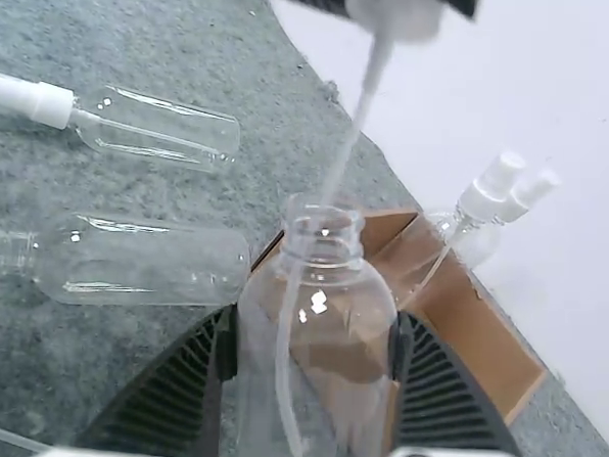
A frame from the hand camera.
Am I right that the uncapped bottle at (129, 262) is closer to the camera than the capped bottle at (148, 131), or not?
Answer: Yep
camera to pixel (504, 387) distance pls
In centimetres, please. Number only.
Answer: 34.3
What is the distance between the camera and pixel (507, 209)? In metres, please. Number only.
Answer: 0.299
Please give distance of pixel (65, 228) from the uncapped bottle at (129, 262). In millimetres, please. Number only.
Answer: 35
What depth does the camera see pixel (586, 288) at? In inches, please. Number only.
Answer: 17.2
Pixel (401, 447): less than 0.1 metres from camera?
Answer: Yep
